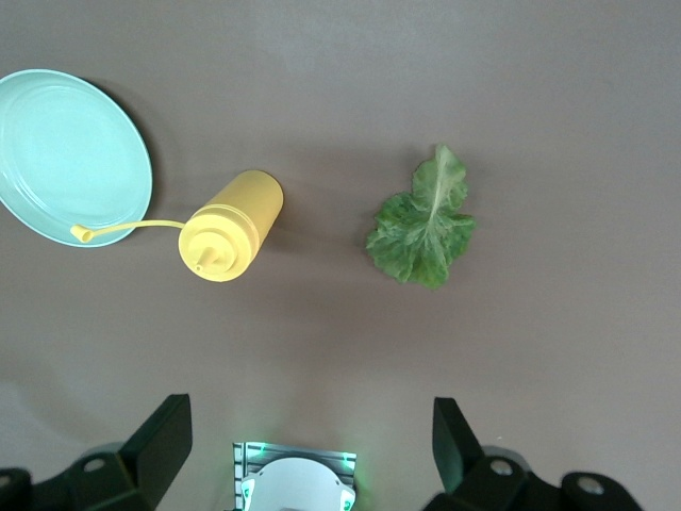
**Do you know how wide the lettuce leaf at [421, 233] is?
[A] 10.6cm [B] 3.5cm [C] 6.1cm**
A

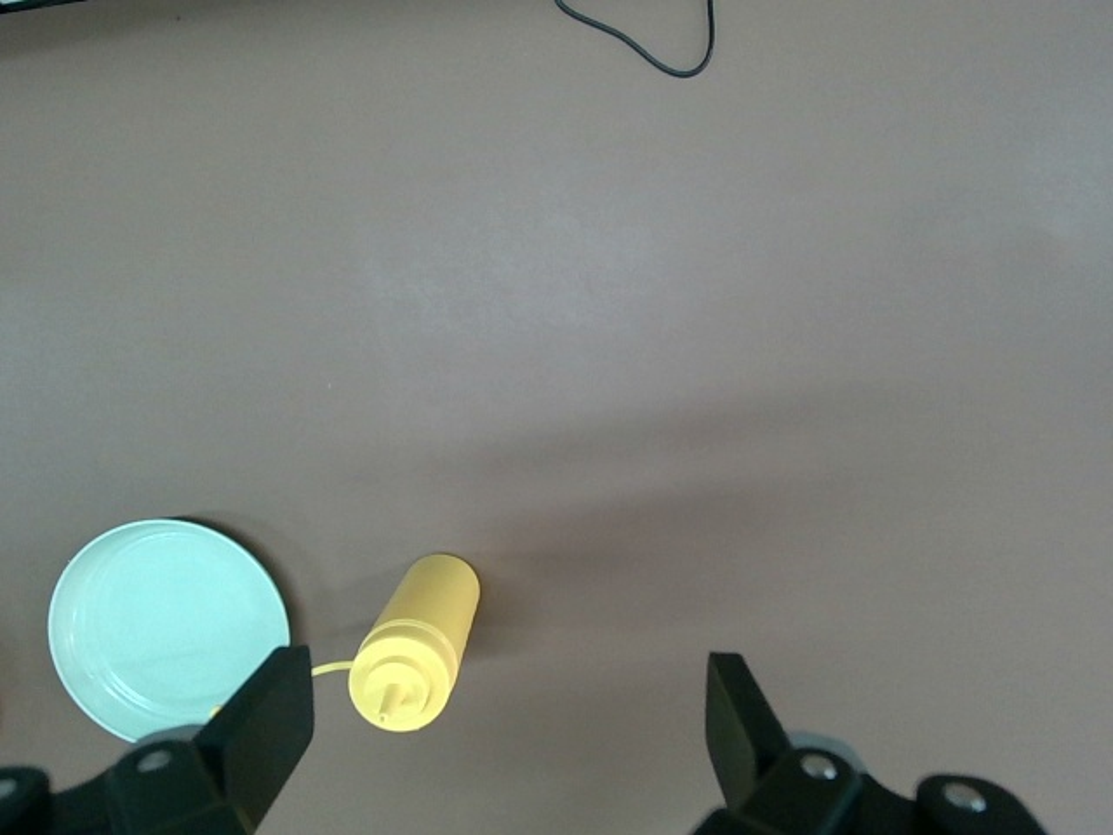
**Do you know how wide the yellow squeeze bottle at [404, 674] is?
[A] 2.7cm [B] 5.7cm**
B

